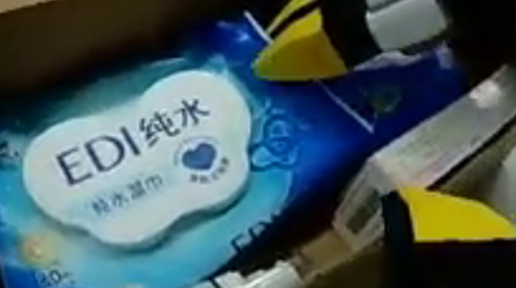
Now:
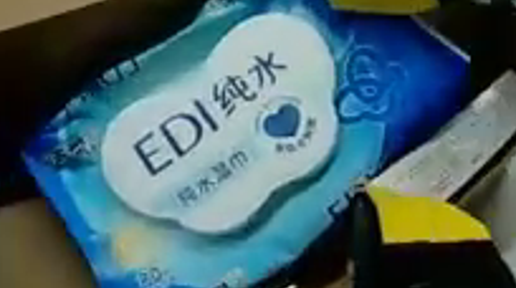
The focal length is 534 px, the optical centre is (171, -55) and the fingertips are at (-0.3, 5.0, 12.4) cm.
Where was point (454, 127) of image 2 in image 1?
[451, 112]
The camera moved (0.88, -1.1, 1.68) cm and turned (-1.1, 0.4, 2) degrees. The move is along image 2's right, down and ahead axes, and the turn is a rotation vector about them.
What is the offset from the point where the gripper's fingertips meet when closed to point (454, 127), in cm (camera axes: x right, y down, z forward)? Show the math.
Same point in image 1: (451, 112)
Lens distortion: too large to triangulate
Depth by eye ≈ 20.2 cm
Right of the camera ≈ 12.5 cm
Down from the camera ≈ 8.0 cm
Offset = (right, down, depth) − fingertips = (12.5, 8.0, 20.2) − (-0.3, 5.0, 12.4) = (12.8, 3.0, 7.8) cm
Between the fingers? no
